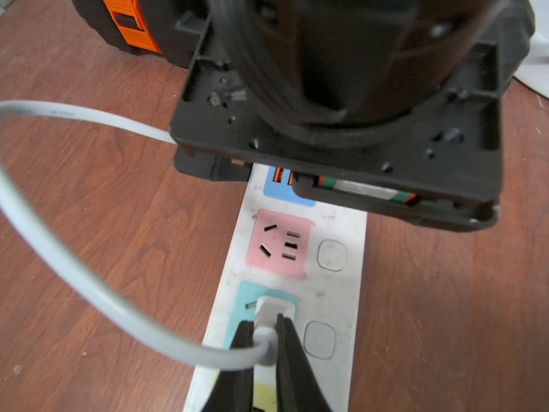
Is the spot at pixel (x=24, y=21) set back farther from the camera than the spot at pixel (x=523, y=162)?
yes
What depth would a depth sensor at the camera report for the spot at pixel (x=52, y=42)?
Looks like 26.0 centimetres.
Is it the spot at pixel (x=173, y=306) or the spot at pixel (x=50, y=154) that's farther from the camera?
I think the spot at pixel (x=50, y=154).
distance from camera to the spot at pixel (x=120, y=219)?
Approximately 18.1 centimetres.
For this image, determine the depth of the spot at pixel (x=77, y=229).
Roughly 17.9 centimetres.
